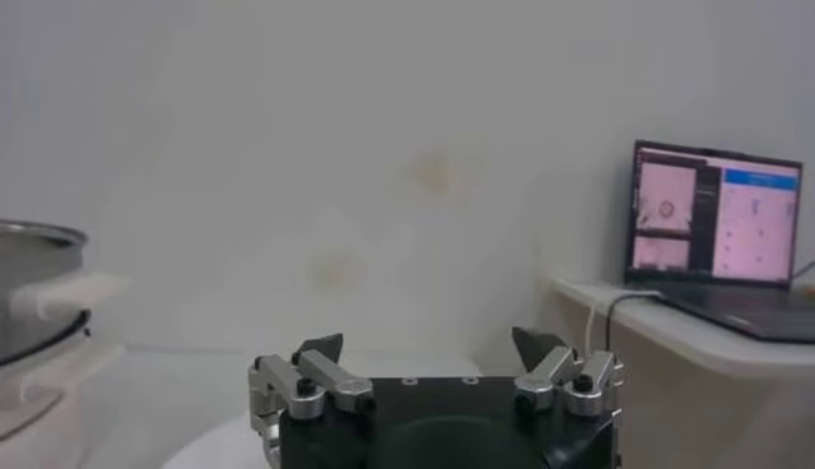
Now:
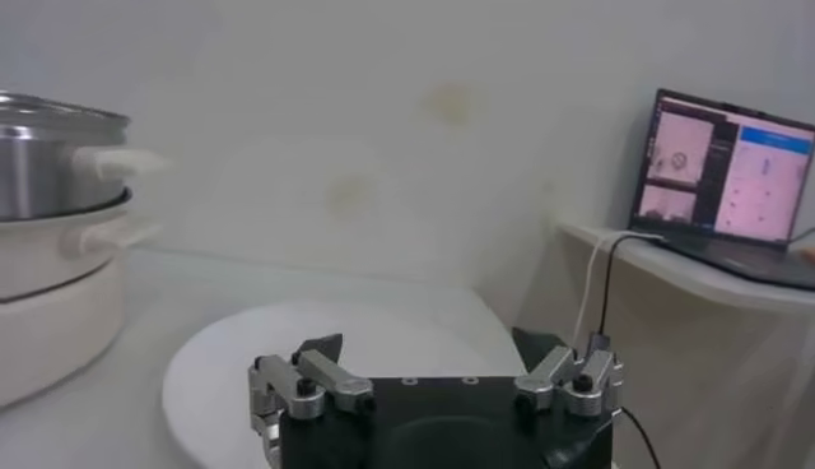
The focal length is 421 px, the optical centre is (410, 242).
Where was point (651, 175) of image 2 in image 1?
[640, 226]
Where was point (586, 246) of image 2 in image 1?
[582, 307]
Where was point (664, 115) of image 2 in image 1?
[644, 165]
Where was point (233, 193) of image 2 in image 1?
[212, 282]
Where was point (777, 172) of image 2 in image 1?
[767, 211]
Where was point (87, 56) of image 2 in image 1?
[58, 160]
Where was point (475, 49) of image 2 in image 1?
[448, 118]
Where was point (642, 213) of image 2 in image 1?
[636, 265]
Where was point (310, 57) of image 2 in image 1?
[283, 141]
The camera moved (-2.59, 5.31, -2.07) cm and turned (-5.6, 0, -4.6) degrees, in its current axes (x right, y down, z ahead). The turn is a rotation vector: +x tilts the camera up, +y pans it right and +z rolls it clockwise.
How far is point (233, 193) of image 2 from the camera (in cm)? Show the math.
In image 1: (212, 282)
Lens distortion: small
Without the rotation = (212, 282) rotated by (5.6, 0, 4.6) degrees = (212, 225)
Parallax in y = 225 - 193 = 32 px
Pixels from centre = 225 - 242 = -17 px
Depth = (focal length * move down - pixels from centre * move ahead) / parallax = (421 * 5.31 - (-17) * (-2.07)) / 32 = (2235.51 - 35.19) / 32 = 2200.32 / 32 = 68.8 cm
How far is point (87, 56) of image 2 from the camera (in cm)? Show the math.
In image 1: (58, 160)
Lens distortion: small
Without the rotation = (58, 160) rotated by (5.6, 0, 4.6) degrees = (58, 87)
Parallax in y = 87 - 56 = 31 px
Pixels from centre = 87 - 242 = -155 px
Depth = (focal length * move down - pixels from centre * move ahead) / parallax = (421 * 5.31 - (-155) * (-2.07)) / 31 = (2235.51 - 320.85) / 31 = 1914.66 / 31 = 61.8 cm
